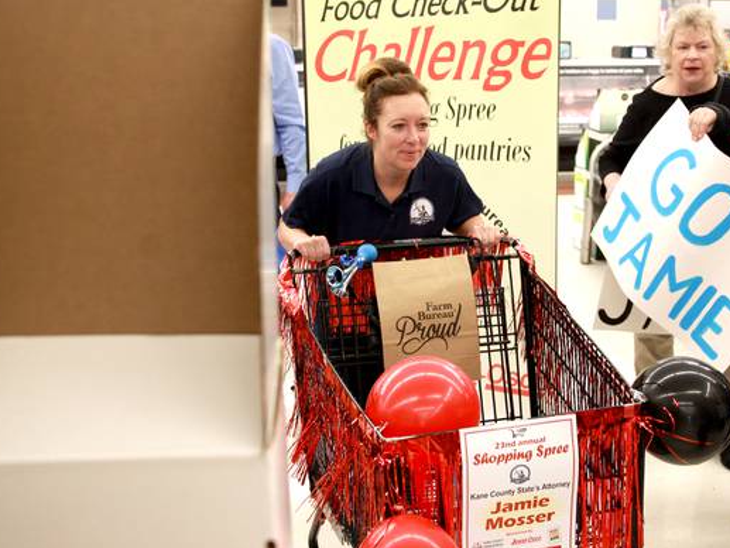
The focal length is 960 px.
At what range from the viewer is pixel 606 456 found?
1853mm

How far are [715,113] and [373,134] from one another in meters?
1.09

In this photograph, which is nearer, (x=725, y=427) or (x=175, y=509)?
(x=175, y=509)

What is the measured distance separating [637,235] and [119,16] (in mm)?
2459

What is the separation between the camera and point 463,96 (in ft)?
11.9

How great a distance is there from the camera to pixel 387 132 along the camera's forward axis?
8.56ft

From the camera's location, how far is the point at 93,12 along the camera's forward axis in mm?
875

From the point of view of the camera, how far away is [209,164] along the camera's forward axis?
896 mm

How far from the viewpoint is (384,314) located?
2316 mm

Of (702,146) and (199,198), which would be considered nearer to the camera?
(199,198)

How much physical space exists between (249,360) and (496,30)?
2.86m

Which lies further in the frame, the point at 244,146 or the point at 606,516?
the point at 606,516

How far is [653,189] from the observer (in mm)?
3022

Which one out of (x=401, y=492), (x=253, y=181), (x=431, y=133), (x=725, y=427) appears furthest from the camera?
(x=431, y=133)

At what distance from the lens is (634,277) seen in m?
3.05

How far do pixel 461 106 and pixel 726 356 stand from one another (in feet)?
4.71

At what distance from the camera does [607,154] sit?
11.5 feet

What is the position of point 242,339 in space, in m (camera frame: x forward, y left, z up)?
(0.92, 0.12, -0.06)

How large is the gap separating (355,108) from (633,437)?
7.22 feet

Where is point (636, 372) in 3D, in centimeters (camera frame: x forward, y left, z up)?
(410, -117, -43)

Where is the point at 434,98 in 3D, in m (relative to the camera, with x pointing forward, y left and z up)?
(3.67, -0.27, 0.68)

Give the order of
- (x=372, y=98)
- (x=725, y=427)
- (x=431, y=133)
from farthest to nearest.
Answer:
(x=431, y=133)
(x=372, y=98)
(x=725, y=427)

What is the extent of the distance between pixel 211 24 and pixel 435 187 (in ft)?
6.33
